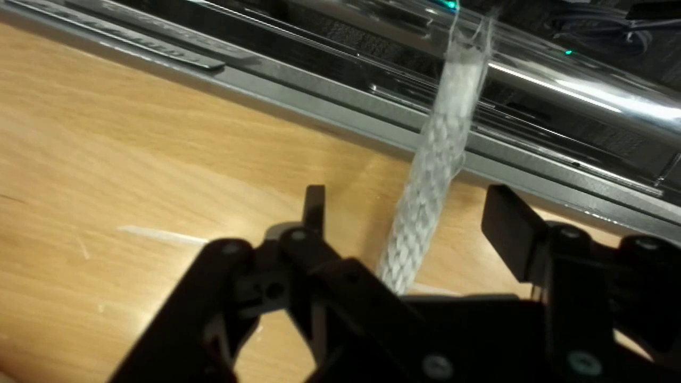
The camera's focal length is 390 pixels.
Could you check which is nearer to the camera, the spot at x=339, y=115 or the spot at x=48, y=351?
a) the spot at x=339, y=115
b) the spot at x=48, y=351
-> a)
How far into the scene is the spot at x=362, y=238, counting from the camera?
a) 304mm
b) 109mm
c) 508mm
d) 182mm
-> d)
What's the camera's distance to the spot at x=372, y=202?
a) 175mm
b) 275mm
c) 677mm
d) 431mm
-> a)
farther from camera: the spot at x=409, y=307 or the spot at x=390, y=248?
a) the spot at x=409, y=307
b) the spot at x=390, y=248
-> b)
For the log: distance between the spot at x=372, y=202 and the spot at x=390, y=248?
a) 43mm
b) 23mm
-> b)
